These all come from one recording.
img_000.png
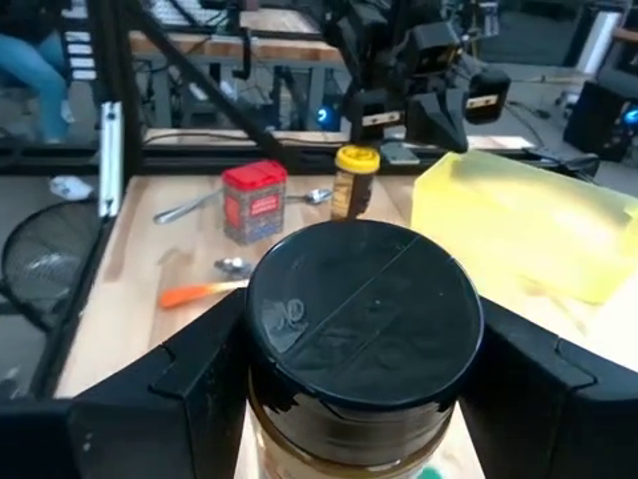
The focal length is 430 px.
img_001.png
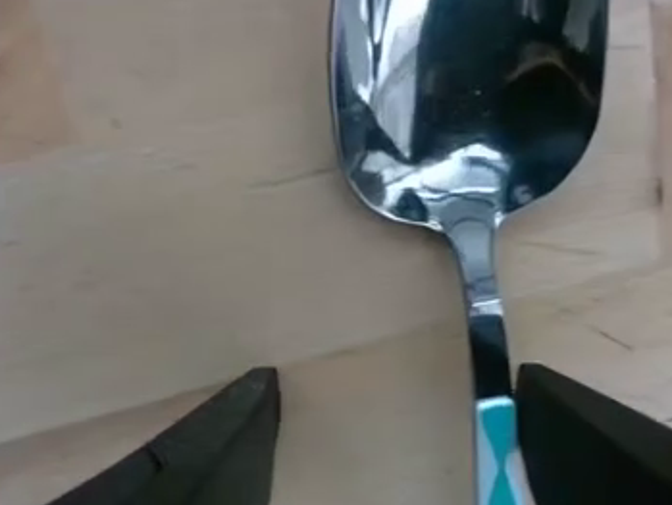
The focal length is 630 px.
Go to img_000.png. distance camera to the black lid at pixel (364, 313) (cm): 8.1
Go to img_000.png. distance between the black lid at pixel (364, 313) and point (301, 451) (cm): 3.0
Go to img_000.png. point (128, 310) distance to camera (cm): 40.8
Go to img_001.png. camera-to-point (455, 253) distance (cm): 10.3
